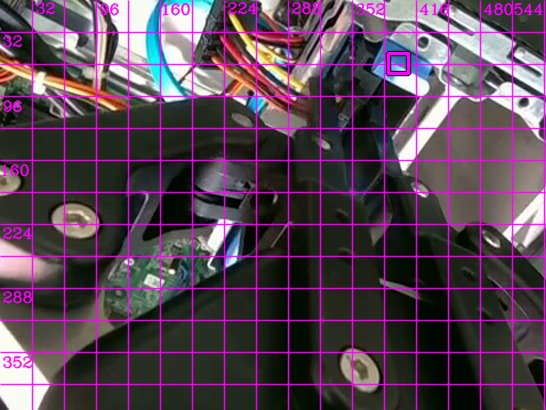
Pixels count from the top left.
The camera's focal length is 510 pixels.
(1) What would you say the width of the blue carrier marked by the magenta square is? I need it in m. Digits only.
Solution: 0.010
